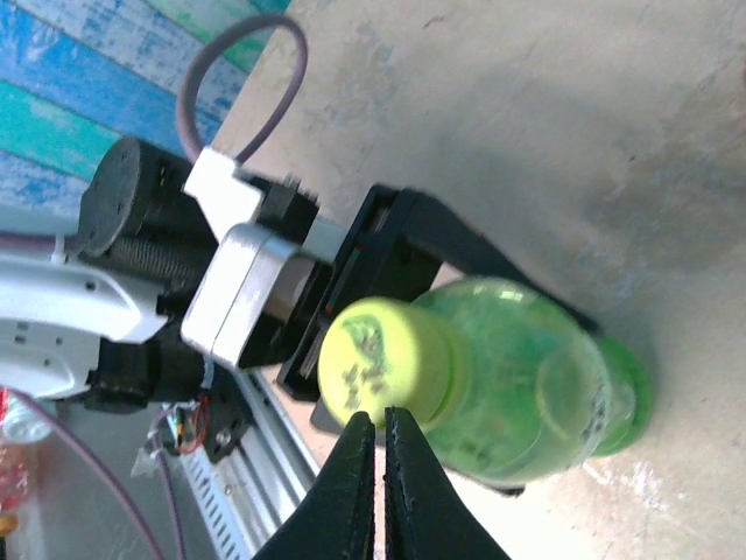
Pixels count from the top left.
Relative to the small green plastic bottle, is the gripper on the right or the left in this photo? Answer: Left.
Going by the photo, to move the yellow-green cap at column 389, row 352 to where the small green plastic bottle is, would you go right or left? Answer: Right.
